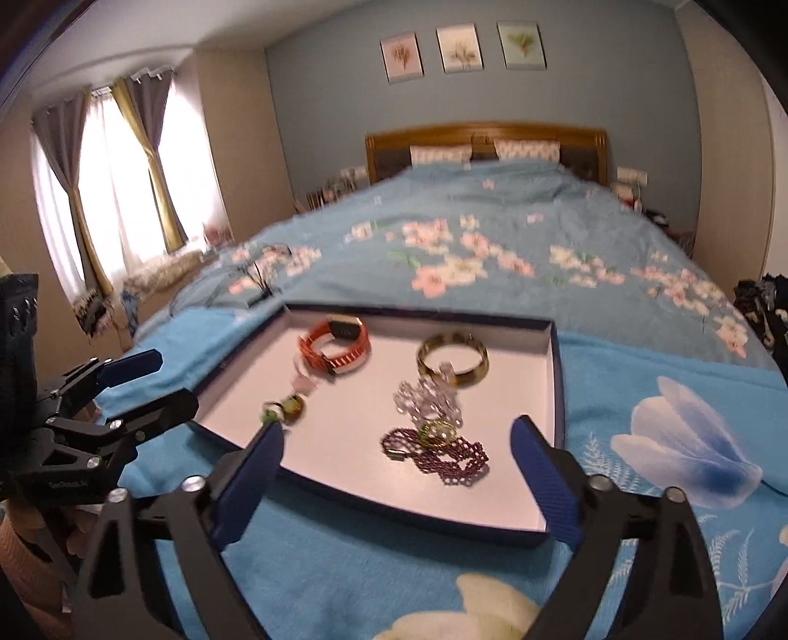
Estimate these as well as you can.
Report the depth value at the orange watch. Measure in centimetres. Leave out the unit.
30.1
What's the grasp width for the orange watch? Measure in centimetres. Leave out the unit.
6.6
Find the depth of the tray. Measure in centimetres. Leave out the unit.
20.1
